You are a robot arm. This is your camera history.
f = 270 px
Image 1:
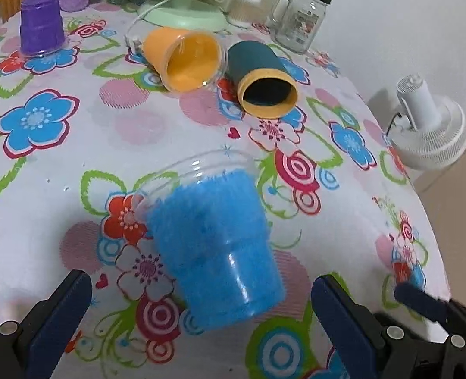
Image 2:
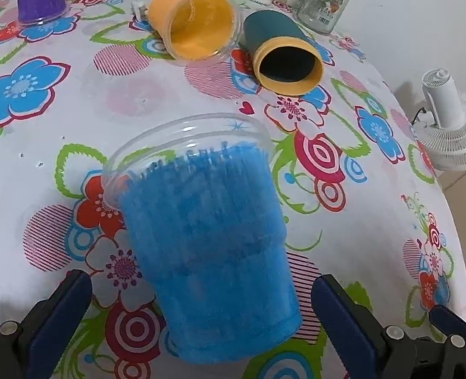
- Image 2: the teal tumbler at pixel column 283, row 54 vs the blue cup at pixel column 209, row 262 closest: the blue cup
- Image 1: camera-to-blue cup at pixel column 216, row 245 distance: 11.9 cm
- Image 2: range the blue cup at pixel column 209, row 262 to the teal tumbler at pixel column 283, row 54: 25.3 cm
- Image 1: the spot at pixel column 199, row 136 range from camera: 24.0 cm
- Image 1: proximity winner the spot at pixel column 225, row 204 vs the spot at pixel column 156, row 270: the spot at pixel column 225, row 204
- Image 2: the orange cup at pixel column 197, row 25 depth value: 24.1 cm
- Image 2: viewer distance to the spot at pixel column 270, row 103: 23.0 cm
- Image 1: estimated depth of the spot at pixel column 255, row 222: 13.0 cm
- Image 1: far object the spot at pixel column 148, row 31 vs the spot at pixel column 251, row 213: the spot at pixel column 148, row 31
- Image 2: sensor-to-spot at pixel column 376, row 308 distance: 15.6 cm
